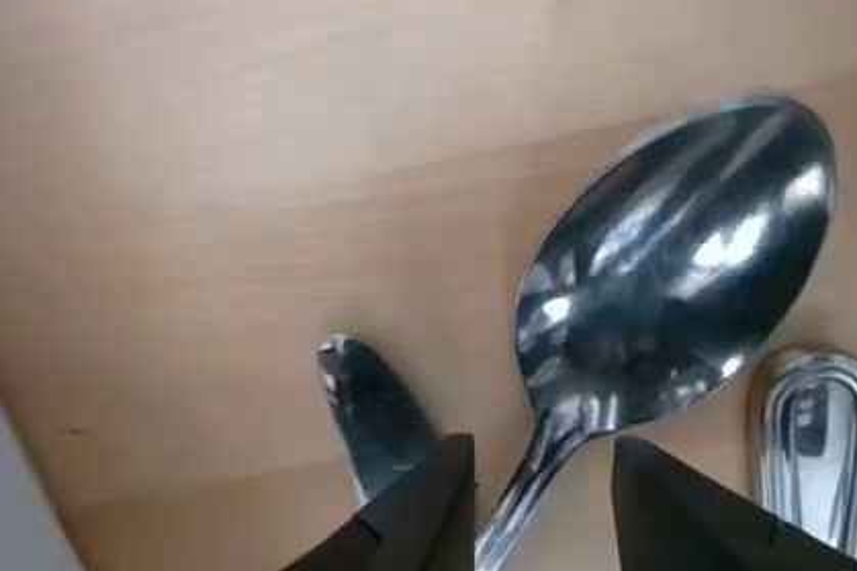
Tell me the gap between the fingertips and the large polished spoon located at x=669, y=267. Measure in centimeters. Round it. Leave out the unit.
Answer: 4
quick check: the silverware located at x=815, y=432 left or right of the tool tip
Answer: right
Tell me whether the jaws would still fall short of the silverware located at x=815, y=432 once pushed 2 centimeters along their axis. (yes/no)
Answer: no
